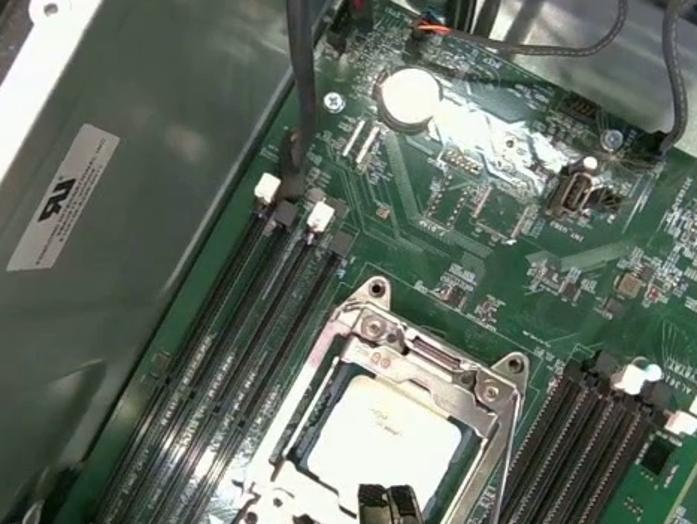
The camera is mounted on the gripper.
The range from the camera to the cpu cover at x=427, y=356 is two hundred nine millimetres.
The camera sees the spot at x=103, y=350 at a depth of one hundred eighty-one millimetres.
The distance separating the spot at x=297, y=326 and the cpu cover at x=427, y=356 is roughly forty-six millimetres.
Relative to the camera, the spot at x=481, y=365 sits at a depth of two hundred ten millimetres.
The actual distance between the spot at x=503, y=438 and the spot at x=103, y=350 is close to one hundred thirty-seven millimetres.
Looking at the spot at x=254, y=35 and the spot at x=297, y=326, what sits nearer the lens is the spot at x=254, y=35.
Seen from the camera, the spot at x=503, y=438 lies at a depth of two hundred eleven millimetres.
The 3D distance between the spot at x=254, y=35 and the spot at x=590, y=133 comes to one hundred twenty-seven millimetres.
